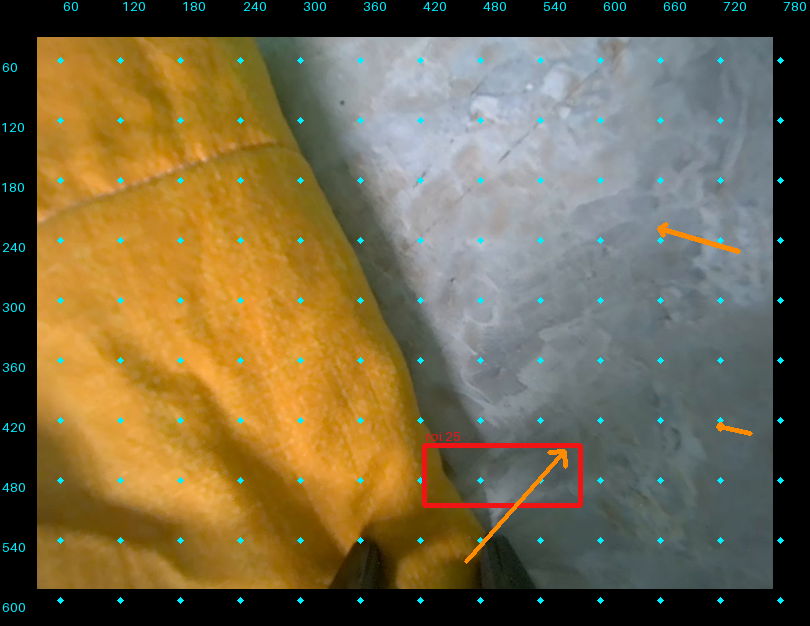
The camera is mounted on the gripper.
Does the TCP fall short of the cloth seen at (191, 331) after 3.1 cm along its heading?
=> No
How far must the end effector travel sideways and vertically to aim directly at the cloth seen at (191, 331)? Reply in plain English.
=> 5.1 cm left and 5.2 cm up, then it's aligned.
